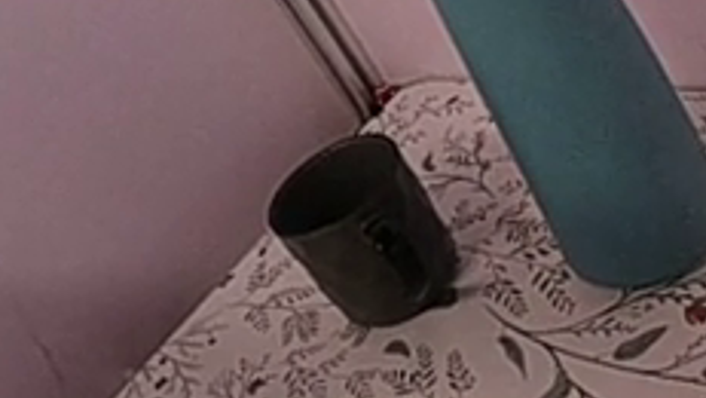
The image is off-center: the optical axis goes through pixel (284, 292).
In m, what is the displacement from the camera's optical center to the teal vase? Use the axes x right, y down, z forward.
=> [0.147, -0.079, 0.472]
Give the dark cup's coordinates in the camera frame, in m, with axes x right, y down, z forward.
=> [0.058, -0.021, 0.594]
